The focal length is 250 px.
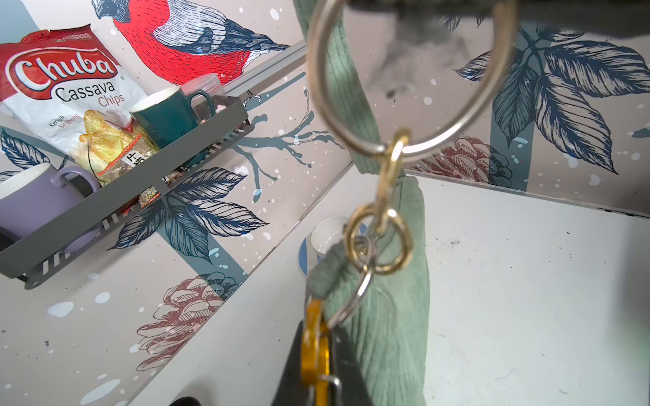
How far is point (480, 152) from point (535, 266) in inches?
12.22

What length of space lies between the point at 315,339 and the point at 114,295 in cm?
66.7

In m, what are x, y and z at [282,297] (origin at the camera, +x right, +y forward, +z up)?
(-0.107, 0.625, -0.218)

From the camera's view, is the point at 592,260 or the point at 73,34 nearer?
the point at 73,34

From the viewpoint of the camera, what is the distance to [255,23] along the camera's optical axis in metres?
0.60

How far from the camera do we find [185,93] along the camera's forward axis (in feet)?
1.38

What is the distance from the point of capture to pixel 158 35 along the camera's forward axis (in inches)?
19.20

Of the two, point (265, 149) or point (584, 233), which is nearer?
point (584, 233)

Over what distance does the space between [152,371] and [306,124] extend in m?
0.75

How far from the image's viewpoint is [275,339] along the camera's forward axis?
1.817ft

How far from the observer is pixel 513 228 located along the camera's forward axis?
544 millimetres

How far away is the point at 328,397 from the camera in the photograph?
7.2 centimetres

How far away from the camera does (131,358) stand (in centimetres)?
59.0

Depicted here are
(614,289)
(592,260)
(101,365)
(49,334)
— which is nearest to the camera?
(614,289)

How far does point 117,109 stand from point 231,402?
54.0cm

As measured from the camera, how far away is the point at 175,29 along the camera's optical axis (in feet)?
1.65

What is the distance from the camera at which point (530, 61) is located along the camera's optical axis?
485 millimetres

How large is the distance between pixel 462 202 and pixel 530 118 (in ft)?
0.73

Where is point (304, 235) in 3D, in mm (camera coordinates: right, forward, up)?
(-64, 758, -90)

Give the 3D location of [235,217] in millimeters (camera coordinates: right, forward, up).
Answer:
(-257, 711, -36)

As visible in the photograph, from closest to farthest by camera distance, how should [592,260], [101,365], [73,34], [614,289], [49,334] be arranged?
[73,34] → [614,289] → [592,260] → [49,334] → [101,365]

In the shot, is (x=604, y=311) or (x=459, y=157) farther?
(x=459, y=157)

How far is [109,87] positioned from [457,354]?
707mm
